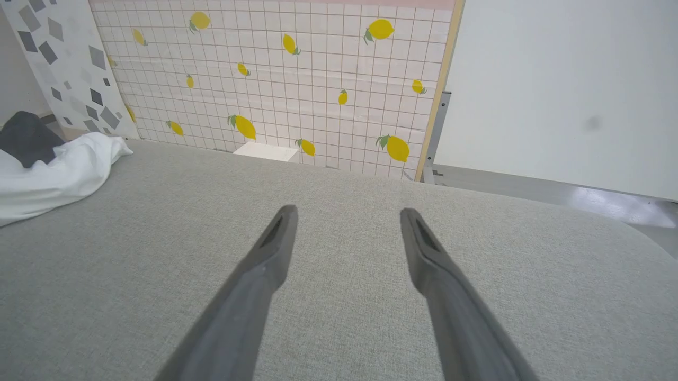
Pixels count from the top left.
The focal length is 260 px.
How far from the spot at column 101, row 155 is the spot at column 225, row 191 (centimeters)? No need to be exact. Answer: 22 cm.
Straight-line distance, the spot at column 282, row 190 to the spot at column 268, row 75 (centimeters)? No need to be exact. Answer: 66 cm.
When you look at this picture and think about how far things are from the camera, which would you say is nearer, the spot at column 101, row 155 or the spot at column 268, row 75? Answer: The spot at column 101, row 155.
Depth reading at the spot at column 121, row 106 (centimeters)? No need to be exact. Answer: 112 cm.
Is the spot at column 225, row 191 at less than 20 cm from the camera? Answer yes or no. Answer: No.
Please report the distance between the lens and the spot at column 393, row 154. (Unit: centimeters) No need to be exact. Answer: 93 cm.
